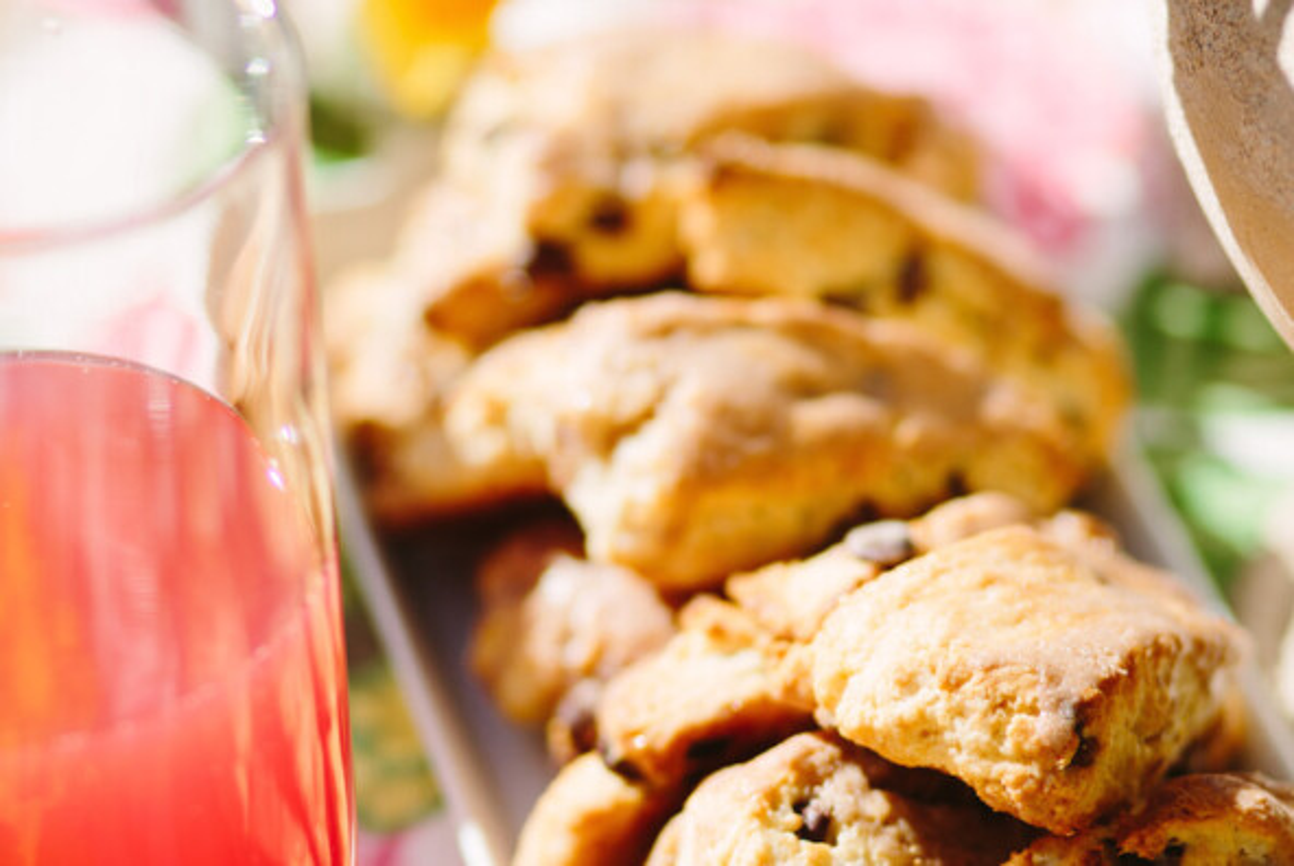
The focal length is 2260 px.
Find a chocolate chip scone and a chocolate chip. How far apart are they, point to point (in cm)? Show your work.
Chocolate chip scone: pixel (746, 429), depth ≈ 32.6 cm
Chocolate chip: pixel (575, 722), depth ≈ 31.4 cm
Difference in the image plane ≈ 4.7 cm
Depth difference = 32.6 - 31.4 = 1.2 cm
Total distance = √(difference in the image plane² + depth difference²) = √(4.7² + 1.2²) = 4.9 cm
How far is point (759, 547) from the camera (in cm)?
32.4
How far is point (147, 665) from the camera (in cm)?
26.3
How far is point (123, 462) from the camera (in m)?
0.26
